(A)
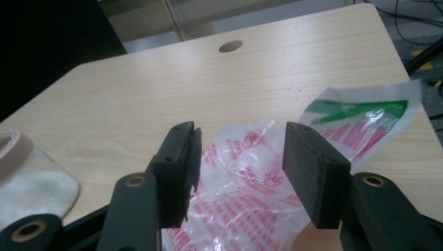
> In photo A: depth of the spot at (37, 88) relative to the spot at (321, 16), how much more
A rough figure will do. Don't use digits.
sixty-four centimetres
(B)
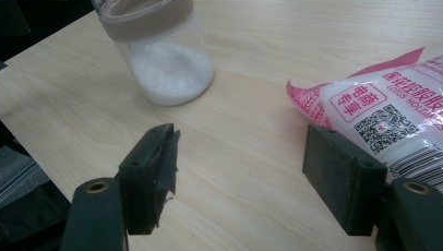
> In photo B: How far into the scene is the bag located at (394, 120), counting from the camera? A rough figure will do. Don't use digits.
twelve centimetres
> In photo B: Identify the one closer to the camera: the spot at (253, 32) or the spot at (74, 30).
the spot at (253, 32)
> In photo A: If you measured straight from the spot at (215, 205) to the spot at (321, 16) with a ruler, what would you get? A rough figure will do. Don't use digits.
forty-three centimetres
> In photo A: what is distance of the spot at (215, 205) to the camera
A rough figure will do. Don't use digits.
eighteen centimetres
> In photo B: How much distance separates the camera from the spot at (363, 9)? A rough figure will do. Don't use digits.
twenty-eight centimetres
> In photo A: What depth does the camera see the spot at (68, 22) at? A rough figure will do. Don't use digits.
one hundred twenty centimetres
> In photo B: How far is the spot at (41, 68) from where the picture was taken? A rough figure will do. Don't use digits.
forty centimetres
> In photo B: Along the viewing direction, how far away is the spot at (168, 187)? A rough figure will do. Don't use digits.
eight centimetres
